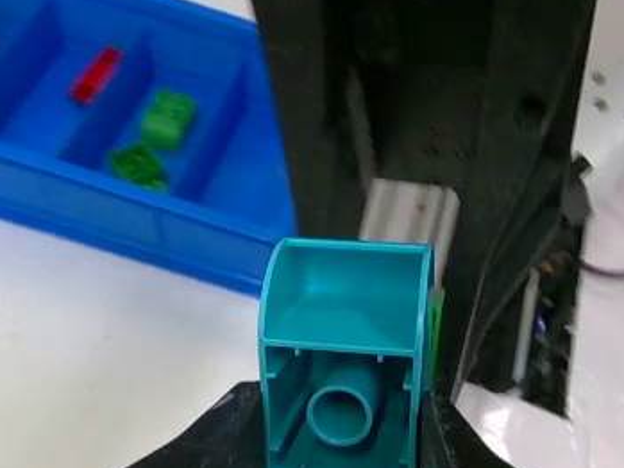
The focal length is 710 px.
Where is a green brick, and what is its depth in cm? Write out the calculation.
Pixel: (168, 115)
Endpoints: (153, 147), (179, 95)
Size in pixels = sqrt((179 - 153)^2 + (147 - 95)^2) = 58 px
Physical size: about 5.0 cm
Distance from the camera = focal length * physical size / size in pixels = 710 * 5.0 / 58 = 61.2 cm
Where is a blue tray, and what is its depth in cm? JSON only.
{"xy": [18, 156], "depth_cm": 44.5}
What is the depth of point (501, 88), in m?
0.159
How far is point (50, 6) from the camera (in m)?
0.564
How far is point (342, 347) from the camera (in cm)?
13.5
